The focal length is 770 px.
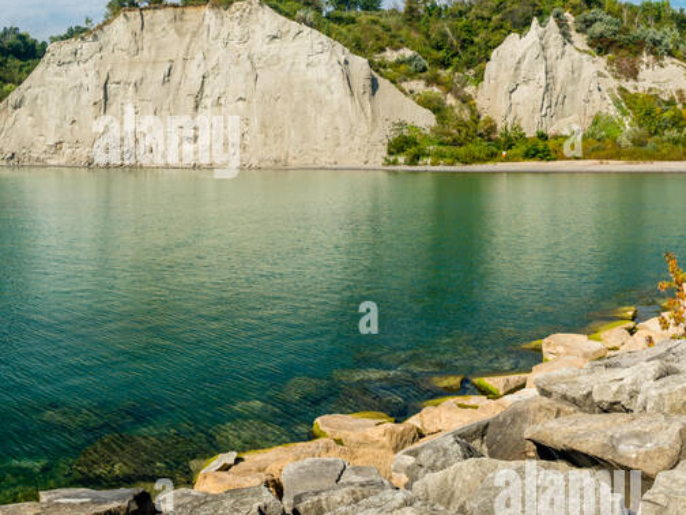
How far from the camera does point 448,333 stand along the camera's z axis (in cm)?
2075

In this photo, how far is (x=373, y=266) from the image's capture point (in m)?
29.1

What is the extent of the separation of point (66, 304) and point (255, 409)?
933 cm

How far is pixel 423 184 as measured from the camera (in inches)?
2763

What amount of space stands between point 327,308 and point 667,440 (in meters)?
14.1

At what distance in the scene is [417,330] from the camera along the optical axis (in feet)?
68.2

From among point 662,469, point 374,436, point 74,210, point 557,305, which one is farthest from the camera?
point 74,210

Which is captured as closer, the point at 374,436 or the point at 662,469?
the point at 662,469

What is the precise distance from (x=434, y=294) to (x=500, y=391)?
894 cm

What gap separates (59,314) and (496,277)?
587 inches

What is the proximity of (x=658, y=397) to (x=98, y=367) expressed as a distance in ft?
34.7

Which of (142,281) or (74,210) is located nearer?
(142,281)

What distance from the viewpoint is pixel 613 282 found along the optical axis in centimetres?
2803

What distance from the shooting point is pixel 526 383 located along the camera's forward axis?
16.1 meters

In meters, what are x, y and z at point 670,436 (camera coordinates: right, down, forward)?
(3.12, 1.76, 8.76)

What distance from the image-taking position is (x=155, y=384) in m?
15.3

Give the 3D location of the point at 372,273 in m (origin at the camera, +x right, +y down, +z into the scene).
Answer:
(0.81, 0.51, 27.80)

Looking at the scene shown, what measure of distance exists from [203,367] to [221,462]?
17.0 feet

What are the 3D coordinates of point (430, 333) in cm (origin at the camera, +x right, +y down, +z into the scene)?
(203, 188, 2065)

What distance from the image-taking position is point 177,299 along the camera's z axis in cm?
2244

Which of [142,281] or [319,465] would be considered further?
[142,281]

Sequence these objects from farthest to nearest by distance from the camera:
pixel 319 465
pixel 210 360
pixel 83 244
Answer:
pixel 83 244
pixel 210 360
pixel 319 465

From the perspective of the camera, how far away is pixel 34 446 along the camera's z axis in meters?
12.2
